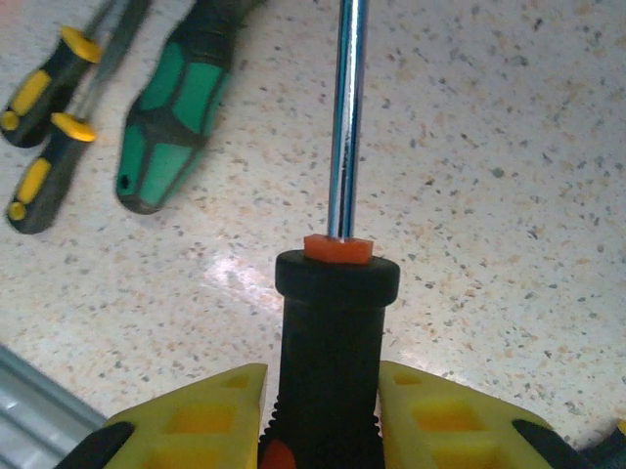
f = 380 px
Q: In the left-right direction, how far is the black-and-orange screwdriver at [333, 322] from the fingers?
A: Right 0.2 centimeters.
